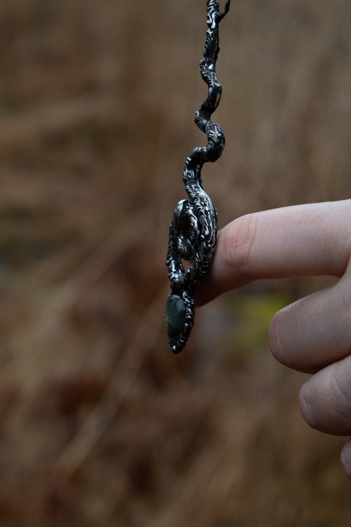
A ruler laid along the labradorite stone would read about 13 millimeters.
